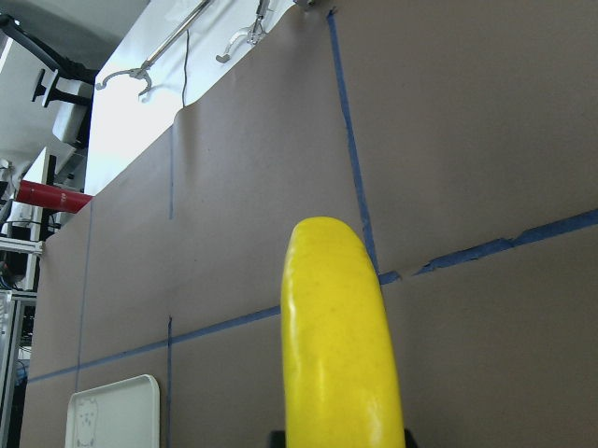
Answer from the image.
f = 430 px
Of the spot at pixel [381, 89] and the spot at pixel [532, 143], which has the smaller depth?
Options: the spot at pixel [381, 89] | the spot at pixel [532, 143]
the spot at pixel [532, 143]
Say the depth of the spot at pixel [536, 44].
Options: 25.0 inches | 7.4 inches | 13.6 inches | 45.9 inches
13.6 inches
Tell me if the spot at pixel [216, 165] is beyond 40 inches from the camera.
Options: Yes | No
No
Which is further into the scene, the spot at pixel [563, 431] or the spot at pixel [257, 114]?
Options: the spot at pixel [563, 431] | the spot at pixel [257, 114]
the spot at pixel [257, 114]
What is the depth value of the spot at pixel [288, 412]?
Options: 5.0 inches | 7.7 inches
5.0 inches
